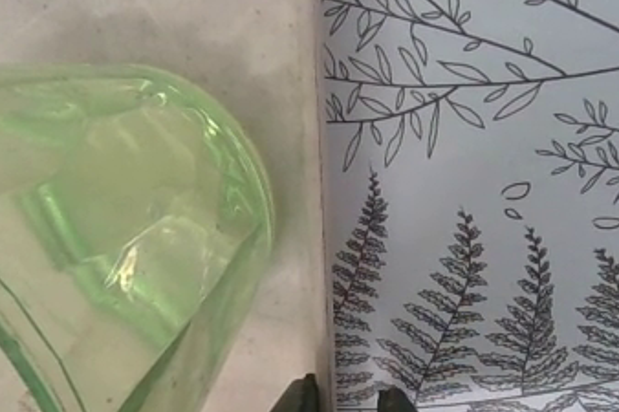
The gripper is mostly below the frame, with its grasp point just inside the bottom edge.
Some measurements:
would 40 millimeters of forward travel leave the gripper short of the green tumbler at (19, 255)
no
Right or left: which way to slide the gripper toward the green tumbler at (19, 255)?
left
